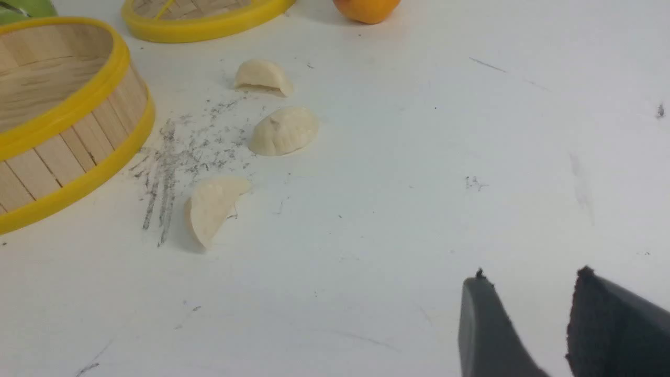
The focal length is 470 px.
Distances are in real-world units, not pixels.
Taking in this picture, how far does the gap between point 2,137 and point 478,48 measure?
1.245 ft

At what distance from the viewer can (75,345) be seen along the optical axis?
10.35 inches

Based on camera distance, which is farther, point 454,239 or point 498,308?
point 454,239

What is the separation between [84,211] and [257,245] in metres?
0.142

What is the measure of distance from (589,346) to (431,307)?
6.14 inches

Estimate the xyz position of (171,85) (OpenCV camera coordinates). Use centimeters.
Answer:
(-16.9, -10.9, 46.5)

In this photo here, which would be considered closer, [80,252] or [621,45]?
[80,252]

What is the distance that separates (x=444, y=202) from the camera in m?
0.305

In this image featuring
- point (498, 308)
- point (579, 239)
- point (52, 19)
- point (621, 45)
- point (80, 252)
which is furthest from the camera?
point (52, 19)

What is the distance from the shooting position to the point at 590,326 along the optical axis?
97 mm

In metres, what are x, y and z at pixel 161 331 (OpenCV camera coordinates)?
(-0.101, 0.074, 0.262)

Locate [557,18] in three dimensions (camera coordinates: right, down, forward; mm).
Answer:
(203, -170, 455)

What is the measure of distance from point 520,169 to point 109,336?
271 millimetres

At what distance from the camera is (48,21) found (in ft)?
1.456

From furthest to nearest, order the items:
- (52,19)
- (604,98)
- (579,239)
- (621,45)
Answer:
(52,19) → (621,45) → (604,98) → (579,239)

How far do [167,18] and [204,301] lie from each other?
1.260 ft

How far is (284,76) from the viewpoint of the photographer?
0.425 metres

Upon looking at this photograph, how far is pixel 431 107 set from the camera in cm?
38.2

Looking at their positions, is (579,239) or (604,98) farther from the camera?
(604,98)

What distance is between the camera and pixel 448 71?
1.366ft

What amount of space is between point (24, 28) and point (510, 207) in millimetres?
458

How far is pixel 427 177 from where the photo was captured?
0.325 metres

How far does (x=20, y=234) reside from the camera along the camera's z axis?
33.6 cm
